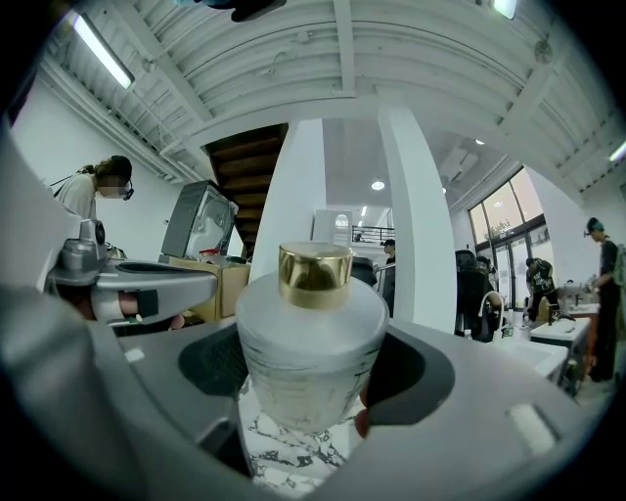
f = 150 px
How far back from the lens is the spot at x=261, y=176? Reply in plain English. 1.94 m or so.
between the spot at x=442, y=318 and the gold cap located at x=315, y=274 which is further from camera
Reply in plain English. The spot at x=442, y=318 is farther.
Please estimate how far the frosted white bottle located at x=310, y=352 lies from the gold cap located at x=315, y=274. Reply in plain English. Close to 0.03 m.
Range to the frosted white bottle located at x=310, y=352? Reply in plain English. It's about 0.04 m away.
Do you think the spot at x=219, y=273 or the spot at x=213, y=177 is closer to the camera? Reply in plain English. The spot at x=219, y=273 is the nearer one.
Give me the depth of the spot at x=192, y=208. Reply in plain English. Estimated at 1.20 m.
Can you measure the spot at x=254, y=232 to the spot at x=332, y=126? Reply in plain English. 3.73 m
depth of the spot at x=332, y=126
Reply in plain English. Close to 3.60 m.
